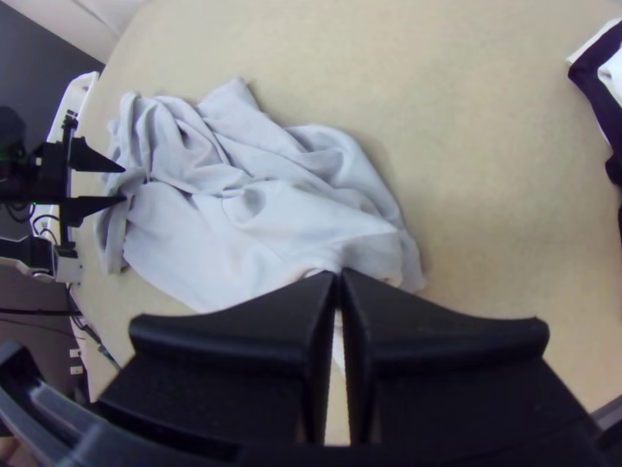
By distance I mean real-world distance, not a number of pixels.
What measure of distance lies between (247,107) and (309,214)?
148 millimetres

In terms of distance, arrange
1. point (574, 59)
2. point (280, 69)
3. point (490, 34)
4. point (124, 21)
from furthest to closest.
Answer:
point (124, 21)
point (280, 69)
point (490, 34)
point (574, 59)

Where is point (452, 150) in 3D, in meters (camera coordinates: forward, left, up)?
(0.232, -0.124, 0.072)

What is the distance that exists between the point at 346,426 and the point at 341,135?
0.275m

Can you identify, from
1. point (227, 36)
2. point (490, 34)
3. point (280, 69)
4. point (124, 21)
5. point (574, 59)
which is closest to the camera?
point (574, 59)

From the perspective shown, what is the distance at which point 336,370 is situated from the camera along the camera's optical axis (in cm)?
25.7

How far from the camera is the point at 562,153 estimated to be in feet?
0.615

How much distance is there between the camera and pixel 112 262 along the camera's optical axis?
14.27 inches

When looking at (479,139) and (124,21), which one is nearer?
(479,139)

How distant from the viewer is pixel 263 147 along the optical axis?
0.262 m

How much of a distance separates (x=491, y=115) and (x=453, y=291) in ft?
0.532

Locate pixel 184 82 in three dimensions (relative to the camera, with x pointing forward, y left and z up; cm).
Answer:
(39.3, 20.6, 22.8)

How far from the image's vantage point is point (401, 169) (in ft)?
0.821

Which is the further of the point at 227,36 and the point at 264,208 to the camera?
the point at 227,36

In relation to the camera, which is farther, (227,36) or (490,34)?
(227,36)

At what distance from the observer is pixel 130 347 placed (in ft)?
1.283

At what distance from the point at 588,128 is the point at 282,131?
0.298 m

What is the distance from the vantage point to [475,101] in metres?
0.225

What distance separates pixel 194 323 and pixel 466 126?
264 mm

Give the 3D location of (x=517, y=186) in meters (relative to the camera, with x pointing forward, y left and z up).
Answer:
(0.207, -0.175, 0.036)

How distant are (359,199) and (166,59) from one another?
18.76 inches

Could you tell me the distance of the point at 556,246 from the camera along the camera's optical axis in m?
0.188

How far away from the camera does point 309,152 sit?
0.797 feet
